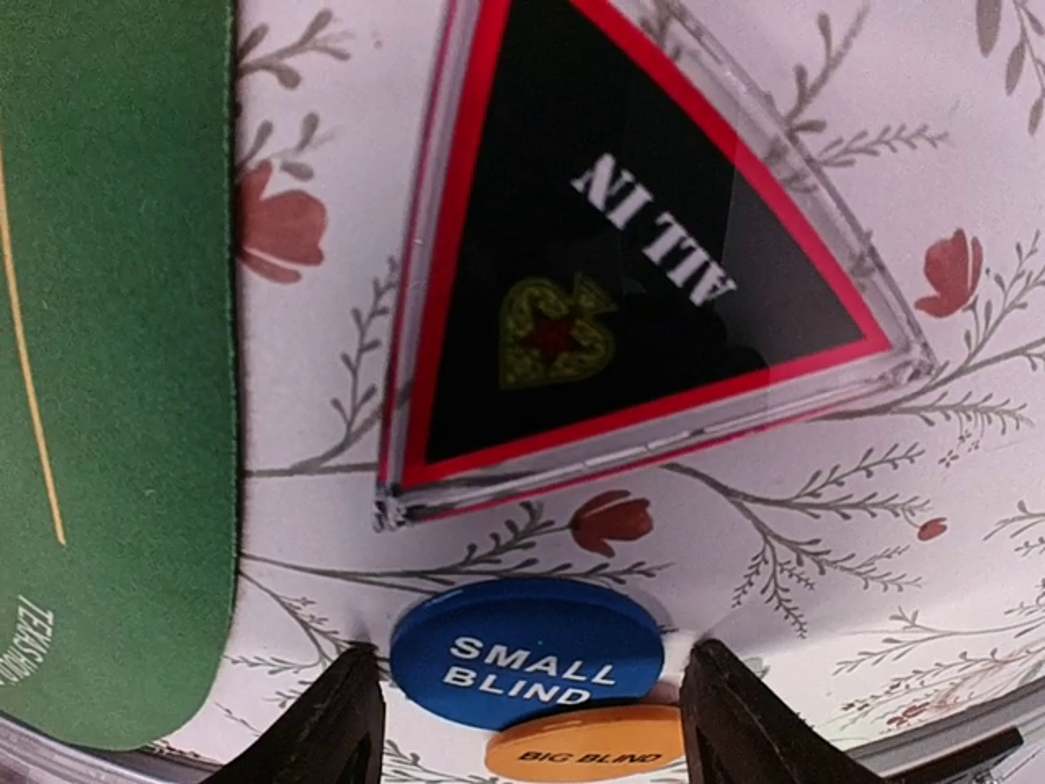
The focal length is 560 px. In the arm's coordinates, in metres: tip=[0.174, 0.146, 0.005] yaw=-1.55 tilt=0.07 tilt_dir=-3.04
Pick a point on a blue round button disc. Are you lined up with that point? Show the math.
Blue round button disc: at (498, 654)
Going straight down, the gripper lands at: (533, 673)
Error right in the picture ~ -0.006 m
Error up in the picture ~ 0.012 m
Picture right, in the arm's axes = (cos(yaw), sin(yaw)) = (cos(-1.55), sin(-1.55)) = (0.021, -1.000)
Picture up, in the arm's axes = (-sin(yaw), cos(yaw)) = (1.000, 0.021)
Move = error right * picture right + error up * picture up = -0.006 * (0.021, -1.000) + 0.012 * (1.000, 0.021) = (0.012, 0.006) m
New position = tip + move = (0.174, 0.146) + (0.012, 0.006) = (0.186, 0.152) m
Length of the move = sqrt(0.012**2 + 0.006**2) = 0.013 m
Lined up (within 0.02 m)? 0.013 < 0.02, so yes
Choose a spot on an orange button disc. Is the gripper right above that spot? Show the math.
Orange button disc: at (600, 743)
Going straight down, the gripper lands at: (533, 673)
Error right in the picture ~ 0.014 m
Error up in the picture ~ -0.021 m
Picture right, in the arm's axes = (cos(yaw), sin(yaw)) = (cos(-1.55), sin(-1.55)) = (0.021, -1.000)
Picture up, in the arm's axes = (-sin(yaw), cos(yaw)) = (1.000, 0.021)
Move = error right * picture right + error up * picture up = 0.014 * (0.021, -1.000) + (-0.021) * (1.000, 0.021) = (-0.021, -0.014) m
New position = tip + move = (0.174, 0.146) + (-0.021, -0.014) = (0.153, 0.132) m
Length of the move = sqrt((-0.021)**2 + (-0.014)**2) = 0.025 m
Lined up (within 0.02 m)? 0.025 >= 0.02, so no
